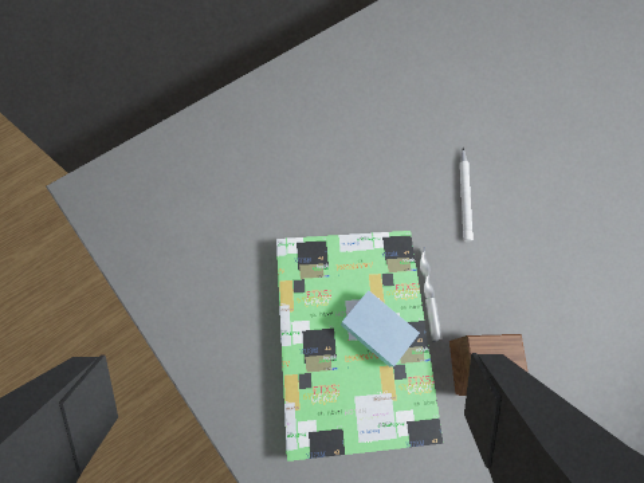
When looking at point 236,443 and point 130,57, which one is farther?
point 130,57

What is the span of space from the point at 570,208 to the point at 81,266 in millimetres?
1178

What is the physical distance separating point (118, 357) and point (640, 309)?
1.112 meters

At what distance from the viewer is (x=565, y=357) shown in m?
0.439

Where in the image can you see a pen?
(466, 199)

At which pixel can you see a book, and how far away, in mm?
(336, 364), 409 mm

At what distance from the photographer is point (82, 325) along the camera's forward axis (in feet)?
3.719

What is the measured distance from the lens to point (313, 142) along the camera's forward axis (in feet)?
1.677

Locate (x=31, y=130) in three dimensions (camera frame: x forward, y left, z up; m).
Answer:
(0.624, 0.414, 0.158)

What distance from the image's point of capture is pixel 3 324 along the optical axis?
1128mm

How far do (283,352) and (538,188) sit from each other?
355mm

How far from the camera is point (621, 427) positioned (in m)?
0.419

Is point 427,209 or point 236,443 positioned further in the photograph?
point 427,209

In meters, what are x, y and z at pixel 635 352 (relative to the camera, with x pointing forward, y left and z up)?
(0.444, -0.337, -0.119)

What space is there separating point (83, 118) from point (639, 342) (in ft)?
2.612

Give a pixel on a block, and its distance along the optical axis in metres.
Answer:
(380, 329), 0.400 metres

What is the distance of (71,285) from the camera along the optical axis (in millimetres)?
1166

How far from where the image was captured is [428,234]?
479 mm

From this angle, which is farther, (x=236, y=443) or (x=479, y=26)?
(x=479, y=26)

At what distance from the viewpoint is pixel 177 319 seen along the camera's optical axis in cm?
43.9
